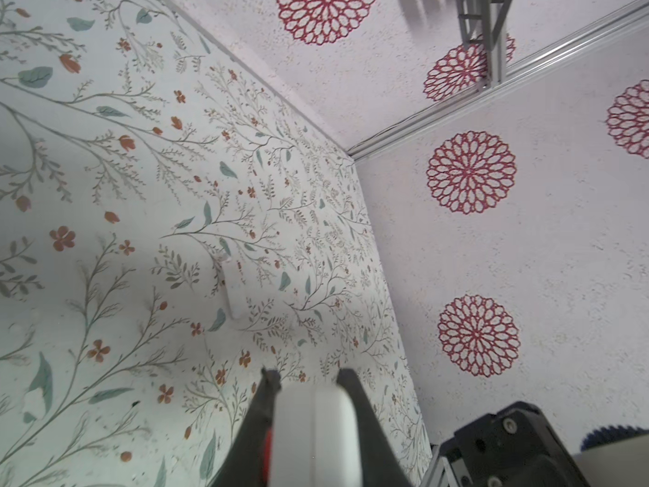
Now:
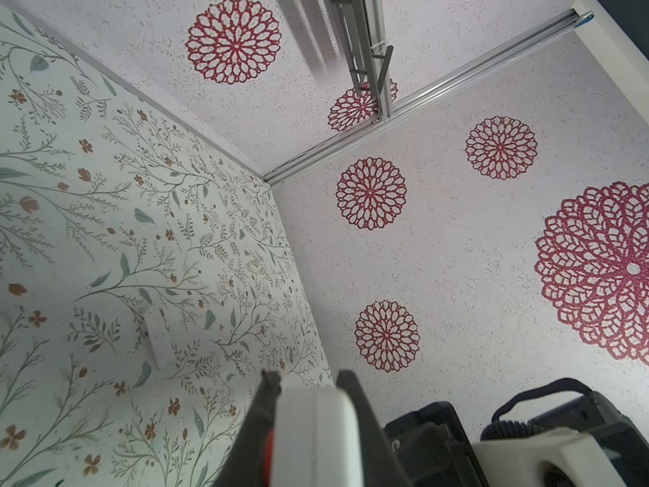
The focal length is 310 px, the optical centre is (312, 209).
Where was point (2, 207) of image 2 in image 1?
[104, 141]
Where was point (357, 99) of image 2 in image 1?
[461, 61]
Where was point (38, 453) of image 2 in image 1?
[119, 370]
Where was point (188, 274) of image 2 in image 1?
[266, 233]
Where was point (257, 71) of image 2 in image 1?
[348, 29]
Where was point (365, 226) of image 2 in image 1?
[459, 209]
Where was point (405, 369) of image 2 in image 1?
[497, 376]
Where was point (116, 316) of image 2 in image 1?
[197, 260]
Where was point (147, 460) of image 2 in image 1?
[216, 403]
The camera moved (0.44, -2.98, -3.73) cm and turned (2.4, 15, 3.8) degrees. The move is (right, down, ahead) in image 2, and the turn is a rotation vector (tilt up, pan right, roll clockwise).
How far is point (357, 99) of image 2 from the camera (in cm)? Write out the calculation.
Match in image 1: (461, 61)
Lens distortion: small, but non-square pixels can throw off triangulation
Estimated depth ~ 83.2 cm
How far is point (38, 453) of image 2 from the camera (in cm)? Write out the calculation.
Match in image 1: (119, 370)
Lens distortion: small, but non-square pixels can throw off triangulation
Estimated depth ~ 21.6 cm
